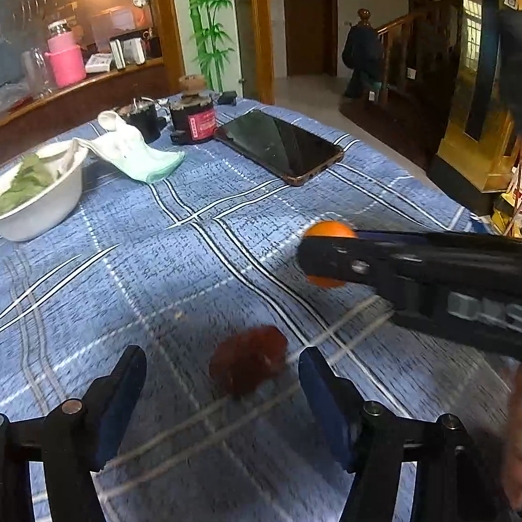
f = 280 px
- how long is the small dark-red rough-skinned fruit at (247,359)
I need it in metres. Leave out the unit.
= 0.044
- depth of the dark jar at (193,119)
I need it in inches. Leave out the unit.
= 12.5
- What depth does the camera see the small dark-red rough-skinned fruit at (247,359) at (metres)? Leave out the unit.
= 0.134
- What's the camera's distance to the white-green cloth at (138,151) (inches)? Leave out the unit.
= 11.3
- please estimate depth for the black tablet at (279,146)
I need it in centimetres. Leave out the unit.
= 28.5
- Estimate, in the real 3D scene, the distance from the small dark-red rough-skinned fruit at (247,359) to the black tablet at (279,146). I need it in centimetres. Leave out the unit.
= 24.1
